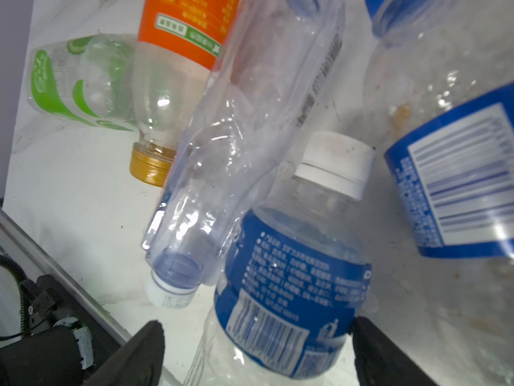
Input: Is the bottle seen at (294, 284) left or right of the gripper, and by how much?
Output: 0.5in right
